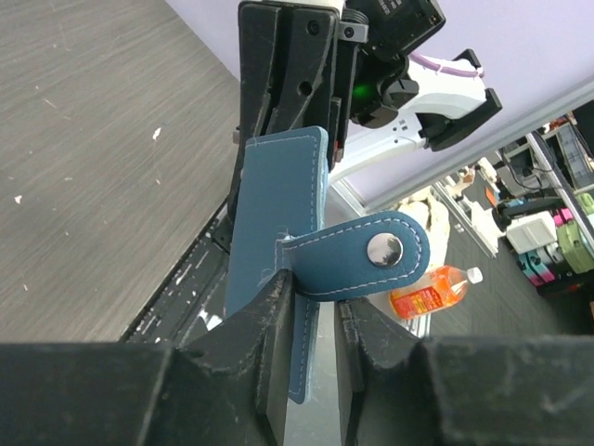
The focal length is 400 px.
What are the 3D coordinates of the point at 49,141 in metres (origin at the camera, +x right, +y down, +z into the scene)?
(-0.317, -0.104, 0.530)

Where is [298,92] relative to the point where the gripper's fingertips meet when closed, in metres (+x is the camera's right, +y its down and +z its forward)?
(-0.004, -0.092, 0.076)

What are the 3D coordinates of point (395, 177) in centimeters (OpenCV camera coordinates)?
(23.1, -10.7, 92.4)

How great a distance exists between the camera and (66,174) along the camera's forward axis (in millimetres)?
527

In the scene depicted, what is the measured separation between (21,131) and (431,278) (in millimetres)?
744

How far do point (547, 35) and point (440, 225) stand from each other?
502 mm

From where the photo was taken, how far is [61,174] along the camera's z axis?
524mm

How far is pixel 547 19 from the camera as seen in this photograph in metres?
0.64

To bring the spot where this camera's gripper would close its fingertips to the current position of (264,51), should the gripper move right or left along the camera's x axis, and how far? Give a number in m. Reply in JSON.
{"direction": "left", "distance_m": 0.023}

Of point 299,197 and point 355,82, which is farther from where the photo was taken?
point 355,82

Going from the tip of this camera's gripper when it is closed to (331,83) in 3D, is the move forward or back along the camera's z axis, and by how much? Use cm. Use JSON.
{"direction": "forward", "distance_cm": 9.1}

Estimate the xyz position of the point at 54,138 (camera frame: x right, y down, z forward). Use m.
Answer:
(-0.314, -0.109, 0.535)

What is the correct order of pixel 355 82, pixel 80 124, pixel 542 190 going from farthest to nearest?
pixel 542 190 → pixel 80 124 → pixel 355 82

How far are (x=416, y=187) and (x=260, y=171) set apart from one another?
79.9cm

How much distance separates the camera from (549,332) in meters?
4.36

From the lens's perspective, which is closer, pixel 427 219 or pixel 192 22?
pixel 192 22

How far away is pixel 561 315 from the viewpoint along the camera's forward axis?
192.91 inches

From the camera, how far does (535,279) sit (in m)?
4.51

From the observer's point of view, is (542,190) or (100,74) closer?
(100,74)

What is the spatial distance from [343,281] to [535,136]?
0.93 m

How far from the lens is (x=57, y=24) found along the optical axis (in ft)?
2.00

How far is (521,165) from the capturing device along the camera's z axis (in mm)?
965

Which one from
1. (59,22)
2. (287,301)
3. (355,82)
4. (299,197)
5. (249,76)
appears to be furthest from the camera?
(59,22)

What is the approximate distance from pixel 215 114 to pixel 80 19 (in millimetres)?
252

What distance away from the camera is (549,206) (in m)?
1.29

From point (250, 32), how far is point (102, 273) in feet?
1.29

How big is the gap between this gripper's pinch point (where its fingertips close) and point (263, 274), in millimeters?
20
